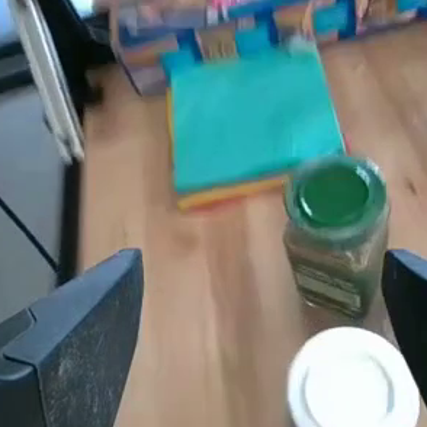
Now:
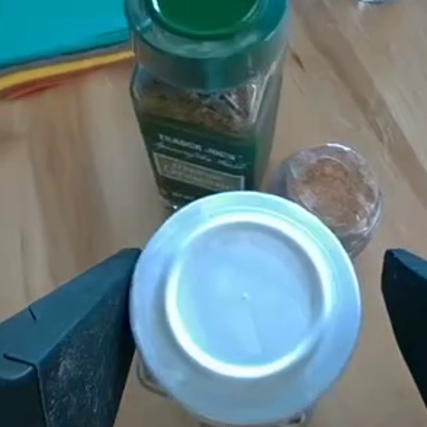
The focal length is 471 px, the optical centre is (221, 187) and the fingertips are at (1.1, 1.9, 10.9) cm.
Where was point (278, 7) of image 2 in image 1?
[380, 200]
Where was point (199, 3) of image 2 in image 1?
[330, 203]
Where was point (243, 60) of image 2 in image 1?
[357, 237]
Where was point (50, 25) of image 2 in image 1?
[224, 161]
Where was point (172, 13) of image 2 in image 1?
[313, 210]
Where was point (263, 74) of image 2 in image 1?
[372, 238]
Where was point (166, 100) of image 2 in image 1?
[306, 249]
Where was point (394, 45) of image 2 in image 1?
out of view
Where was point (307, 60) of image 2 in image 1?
[420, 187]
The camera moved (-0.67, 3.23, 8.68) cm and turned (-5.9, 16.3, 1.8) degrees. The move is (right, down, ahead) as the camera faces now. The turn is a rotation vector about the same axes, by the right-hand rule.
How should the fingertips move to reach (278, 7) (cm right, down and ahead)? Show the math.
Same point in image 1: (380, 200)
Lens distortion: small
Corrected for the turn = (380, 200) rotated by (5.9, -16.3, -1.8) degrees = (240, 149)
Disparity in y = 149 − 7 = 142 px
Pixels from centre = 149 − 187 = -38 px
Depth = (focal length × move down − pixels from centre × move ahead) ÷ disparity = (471 × 3.23 − (-38) × 8.68) ÷ 142 = (1521.33 − (-329.84)) ÷ 142 = 1851.17 ÷ 142 = 13.0 cm
Right of the camera = (x − centre x) × depth ÷ focal length = (278 − 221) × 13.0 ÷ 471 = 1.6 cm
Down from the camera = (y − centre y) × depth ÷ focal length = (7 − 187) × 13.0 ÷ 471 = -5.0 cm
From the fingertips = (right, down, depth) − fingertips = (1.6, -5.0, 13.0) − (1.1, 1.9, 10.9) = (0.5, -6.9, 2.1) cm
Between the fingers? no
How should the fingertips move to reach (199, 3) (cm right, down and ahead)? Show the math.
Same point in image 1: (330, 203)
Lens distortion: small
Corrected for the turn = (330, 203) rotated by (5.9, -16.3, -1.8) degrees = (194, 153)
Disparity in y = 153 − 3 = 150 px
Pixels from centre = 153 − 187 = -34 px
Depth = (focal length × move down − pixels from centre × move ahead) ÷ disparity = (471 × 3.23 − (-34) × 8.68) ÷ 150 = (1521.33 − (-295.12)) ÷ 150 = 1816.45 ÷ 150 = 12.1 cm
Right of the camera = (x − centre x) × depth ÷ focal length = (199 − 221) × 12.1 ÷ 471 = -0.6 cm
Down from the camera = (y − centre y) × depth ÷ focal length = (3 − 187) × 12.1 ÷ 471 = -4.7 cm
From the fingertips = (right, down, depth) − fingertips = (-0.6, -4.7, 12.1) − (1.1, 1.9, 10.9) = (-1.7, -6.6, 1.2) cm
Between the fingers? no
